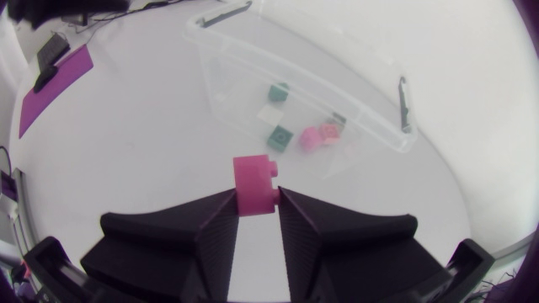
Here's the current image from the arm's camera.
Operator: From the camera, how far is the pink brick at (255, 185)? Roughly is fine. Reply in plain English.
Robot: The pink brick at (255, 185) sits 10cm from the camera.
Operator: Actual length of the pink brick at (255, 185), please. Roughly is fine. Reply in plain English.
Robot: The estimated length of the pink brick at (255, 185) is 3cm.
Operator: Quick check: width of the pink brick at (255, 185)? Roughly is fine. Reply in plain English.
Robot: A gripper closing on the pink brick at (255, 185) needs an opening of about 2cm.
Operator: Depth of the green brick at (280, 93) from the viewer? Roughly is fine. Reply in plain English.
Robot: Looking through the camera, the green brick at (280, 93) is about 20cm away.
Operator: how far away is the container at (221, 84) from the pink brick at (255, 185)
Roughly is fine. Reply in plain English.
Robot: From the pink brick at (255, 185) to the container at (221, 84) it is 18cm.
